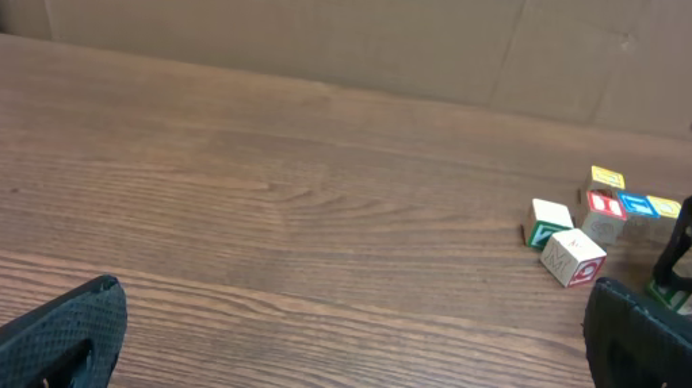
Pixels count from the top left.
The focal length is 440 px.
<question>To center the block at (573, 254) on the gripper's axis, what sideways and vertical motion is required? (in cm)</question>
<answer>It's 17.0 cm right and 14.6 cm down.</answer>
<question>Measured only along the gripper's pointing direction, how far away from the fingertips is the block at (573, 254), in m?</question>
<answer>The block at (573, 254): 0.189 m.</answer>
